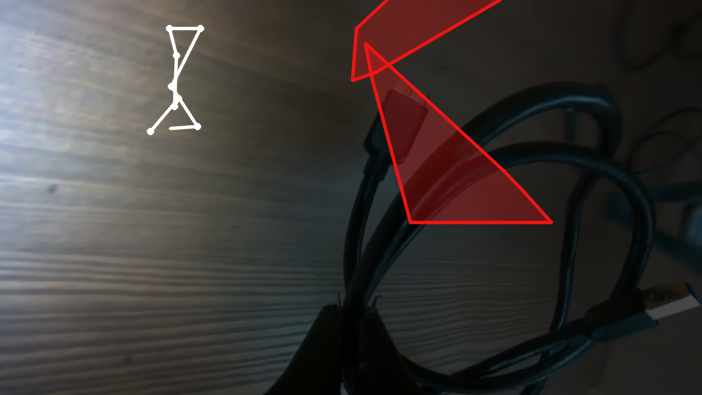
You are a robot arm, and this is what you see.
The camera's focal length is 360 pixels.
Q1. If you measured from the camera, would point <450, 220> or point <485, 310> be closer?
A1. point <450, 220>

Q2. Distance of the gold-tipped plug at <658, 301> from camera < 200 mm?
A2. Yes

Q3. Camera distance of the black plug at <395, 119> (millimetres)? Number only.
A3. 110

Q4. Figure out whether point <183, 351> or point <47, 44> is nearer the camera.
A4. point <47, 44>

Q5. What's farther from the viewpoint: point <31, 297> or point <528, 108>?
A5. point <31, 297>

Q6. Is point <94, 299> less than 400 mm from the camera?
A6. Yes

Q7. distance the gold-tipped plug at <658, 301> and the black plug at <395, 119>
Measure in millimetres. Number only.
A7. 108

